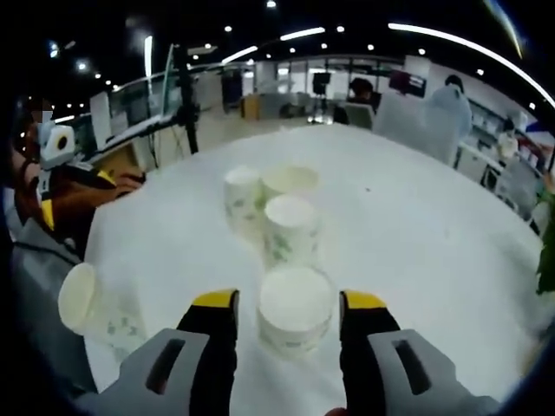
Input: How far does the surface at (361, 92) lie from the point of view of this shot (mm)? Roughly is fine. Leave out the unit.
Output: 1519
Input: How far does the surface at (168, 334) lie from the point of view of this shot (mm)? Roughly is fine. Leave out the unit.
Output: 52
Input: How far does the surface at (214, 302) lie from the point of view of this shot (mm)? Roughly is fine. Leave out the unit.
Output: 85
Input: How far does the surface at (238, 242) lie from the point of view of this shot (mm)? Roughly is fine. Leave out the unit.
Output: 254
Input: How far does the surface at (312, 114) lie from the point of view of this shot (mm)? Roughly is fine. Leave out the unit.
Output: 4734
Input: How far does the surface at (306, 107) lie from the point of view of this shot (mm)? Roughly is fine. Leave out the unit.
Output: 4665
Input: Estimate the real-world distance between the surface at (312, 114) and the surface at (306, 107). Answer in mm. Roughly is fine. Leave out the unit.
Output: 293
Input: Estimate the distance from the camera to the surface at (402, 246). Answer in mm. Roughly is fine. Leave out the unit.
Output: 243
